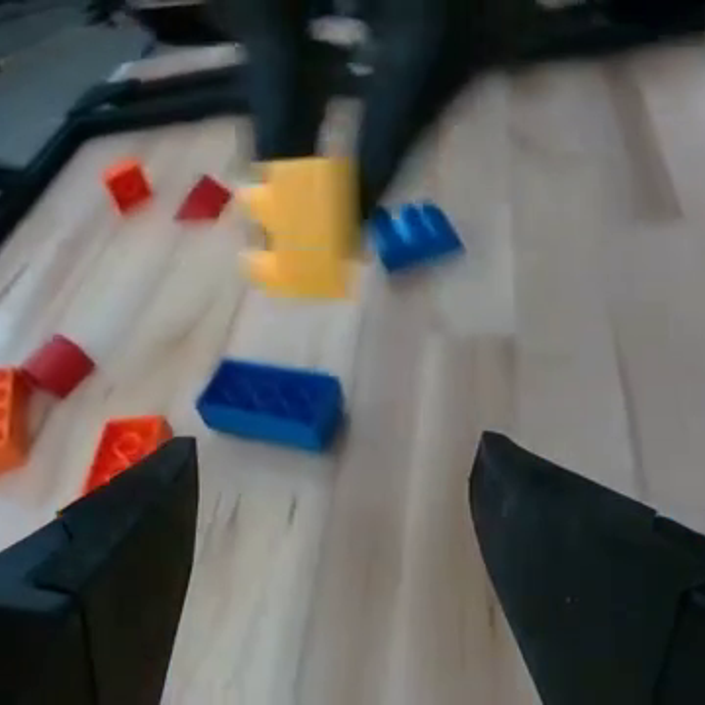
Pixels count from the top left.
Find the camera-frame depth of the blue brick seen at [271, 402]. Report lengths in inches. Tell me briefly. Close to 11.7 inches.
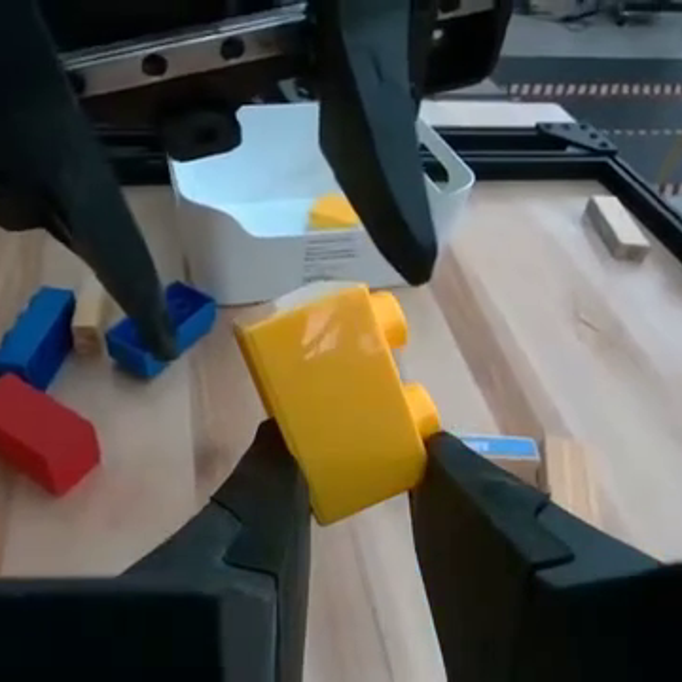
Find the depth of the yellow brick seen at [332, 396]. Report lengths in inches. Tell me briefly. Close to 3.5 inches.
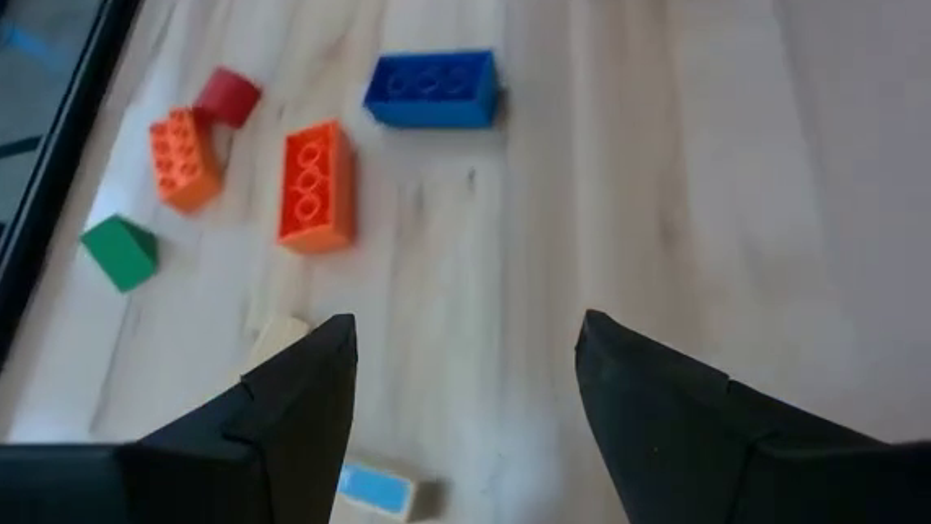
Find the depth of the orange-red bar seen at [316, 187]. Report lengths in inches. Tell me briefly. Close to 10.4 inches.
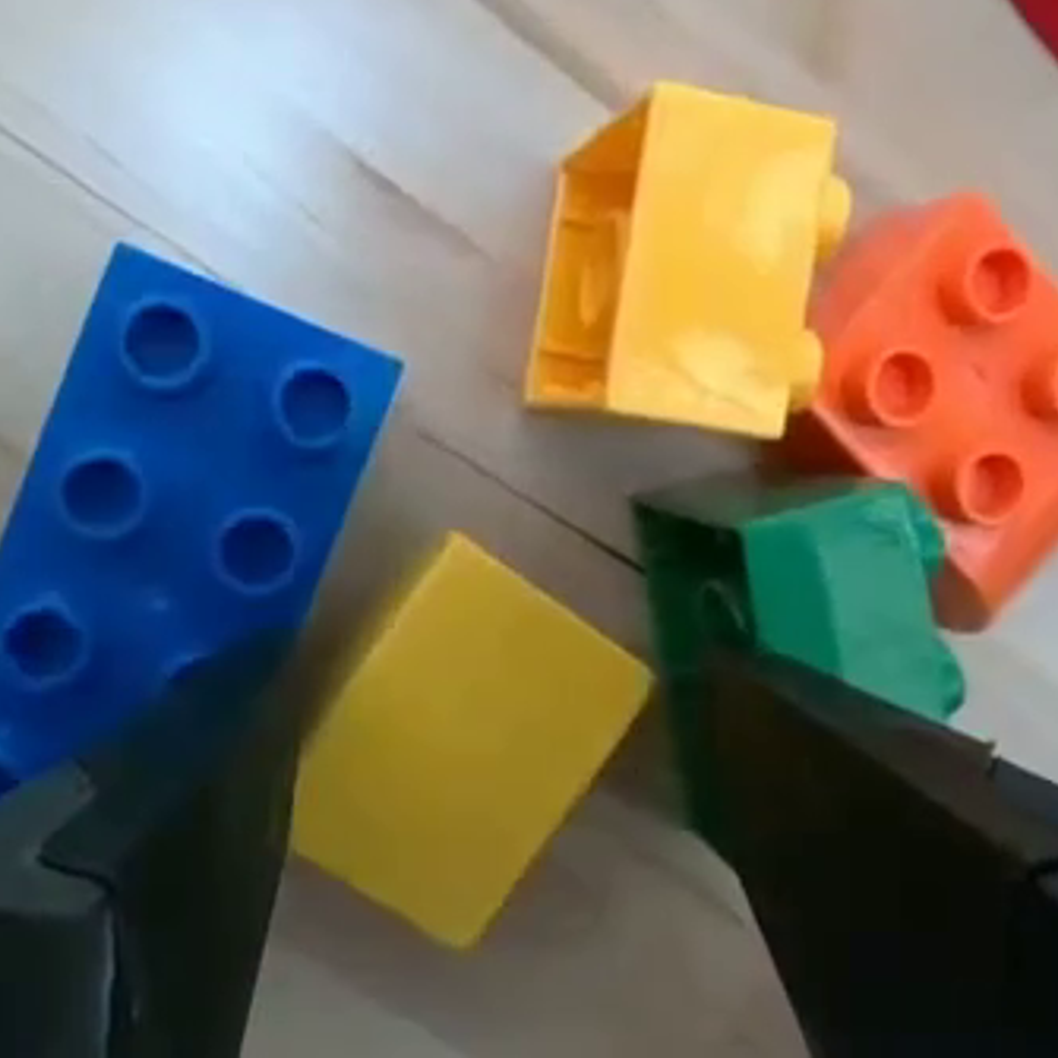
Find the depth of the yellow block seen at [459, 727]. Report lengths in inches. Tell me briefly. Close to 4.4 inches.
